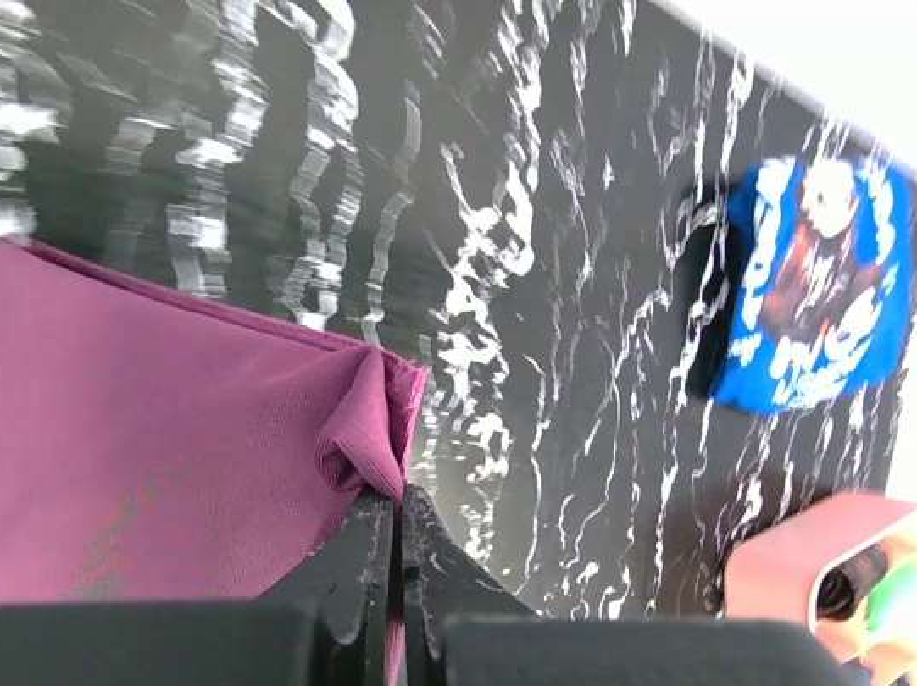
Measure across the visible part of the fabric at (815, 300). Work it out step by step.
True size: about 21.2 cm
Opposite edges: (806, 408), (827, 160)
Apparent size = sqrt((827 - 806)^2 + (408 - 160)^2) = 249 px
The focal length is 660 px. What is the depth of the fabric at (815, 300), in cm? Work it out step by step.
Distance = focal length * true size / apparent size = 660 * 21.2 / 249 = 56.2 cm
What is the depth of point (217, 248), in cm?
32.5
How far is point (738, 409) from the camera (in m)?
0.567
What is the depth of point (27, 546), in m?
0.244
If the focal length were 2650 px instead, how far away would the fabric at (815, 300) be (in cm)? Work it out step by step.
Distance = focal length * true size / apparent size = 2650 * 21.2 / 249 = 225.6 cm
